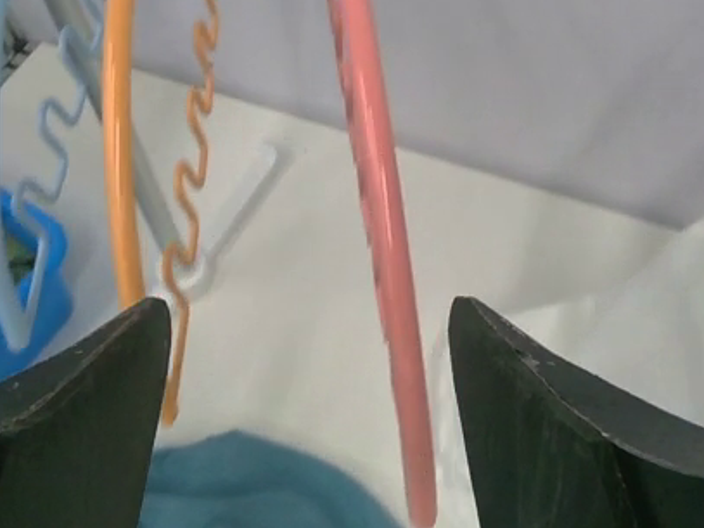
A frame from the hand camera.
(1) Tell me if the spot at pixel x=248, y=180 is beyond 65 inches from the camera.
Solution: no
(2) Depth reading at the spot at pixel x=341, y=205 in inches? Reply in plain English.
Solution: In camera coordinates, the spot at pixel x=341, y=205 has a depth of 30.5 inches.
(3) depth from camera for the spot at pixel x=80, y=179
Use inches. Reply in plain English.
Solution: The distance between the lens and the spot at pixel x=80, y=179 is 31.6 inches.
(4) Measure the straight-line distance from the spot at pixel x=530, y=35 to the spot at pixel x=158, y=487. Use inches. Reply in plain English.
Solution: Measured point to point, the spot at pixel x=530, y=35 and the spot at pixel x=158, y=487 are 21.0 inches apart.
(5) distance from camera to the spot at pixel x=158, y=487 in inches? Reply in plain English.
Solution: The spot at pixel x=158, y=487 has a depth from the camera of 24.2 inches.
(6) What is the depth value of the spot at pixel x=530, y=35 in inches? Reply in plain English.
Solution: Looking through the camera, the spot at pixel x=530, y=35 is about 24.4 inches away.
